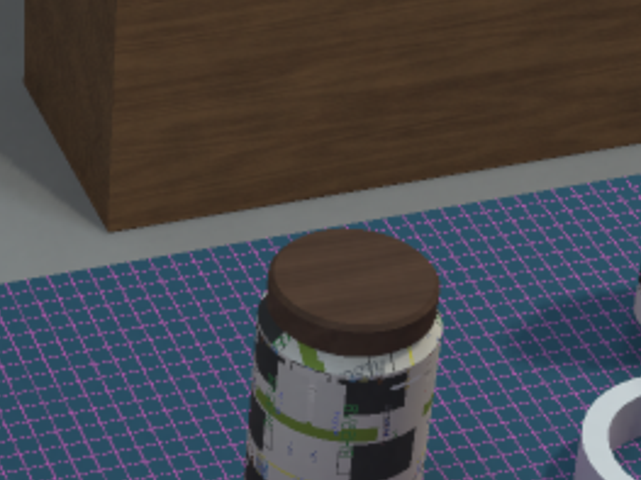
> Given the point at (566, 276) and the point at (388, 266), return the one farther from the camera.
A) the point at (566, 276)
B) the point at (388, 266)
A
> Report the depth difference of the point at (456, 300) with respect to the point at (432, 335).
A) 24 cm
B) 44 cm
A
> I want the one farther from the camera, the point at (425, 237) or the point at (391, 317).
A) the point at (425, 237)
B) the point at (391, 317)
A
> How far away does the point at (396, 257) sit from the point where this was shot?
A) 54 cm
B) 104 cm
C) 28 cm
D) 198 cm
B
